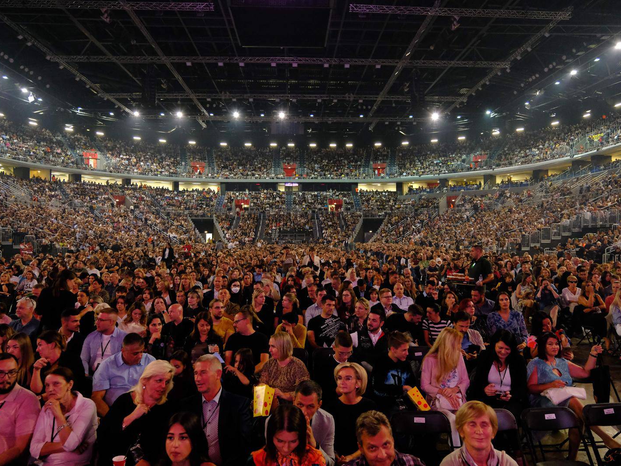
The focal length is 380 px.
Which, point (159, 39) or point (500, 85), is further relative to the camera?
point (500, 85)

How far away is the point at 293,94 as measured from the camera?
70.1 ft

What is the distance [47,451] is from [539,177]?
36.7 metres

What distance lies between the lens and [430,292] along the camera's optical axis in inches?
274

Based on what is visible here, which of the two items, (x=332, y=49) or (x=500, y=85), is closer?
(x=332, y=49)

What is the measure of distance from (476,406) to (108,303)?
17.5 ft

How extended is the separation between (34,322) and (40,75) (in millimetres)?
19134

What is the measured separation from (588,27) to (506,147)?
69.7 ft

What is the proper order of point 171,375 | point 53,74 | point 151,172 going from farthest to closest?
1. point 151,172
2. point 53,74
3. point 171,375

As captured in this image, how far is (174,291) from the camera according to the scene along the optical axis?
7528 millimetres

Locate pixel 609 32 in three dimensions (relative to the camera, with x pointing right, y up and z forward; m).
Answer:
(11.37, 7.62, 14.04)

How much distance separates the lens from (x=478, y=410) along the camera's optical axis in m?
2.34

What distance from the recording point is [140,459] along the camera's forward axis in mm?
2546

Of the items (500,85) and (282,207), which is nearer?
(500,85)

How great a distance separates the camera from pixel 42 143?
101 feet

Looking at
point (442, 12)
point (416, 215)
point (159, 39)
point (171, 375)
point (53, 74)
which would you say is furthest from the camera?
point (416, 215)

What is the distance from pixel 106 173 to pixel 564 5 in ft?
115

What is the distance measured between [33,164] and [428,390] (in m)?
34.6

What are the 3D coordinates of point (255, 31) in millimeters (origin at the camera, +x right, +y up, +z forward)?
(-1965, 7242, 13662)

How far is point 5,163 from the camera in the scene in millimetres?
28495

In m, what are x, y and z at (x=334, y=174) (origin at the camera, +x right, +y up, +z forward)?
(2.50, 6.14, 39.69)

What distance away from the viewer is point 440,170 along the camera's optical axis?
36712mm

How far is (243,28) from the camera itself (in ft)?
44.2
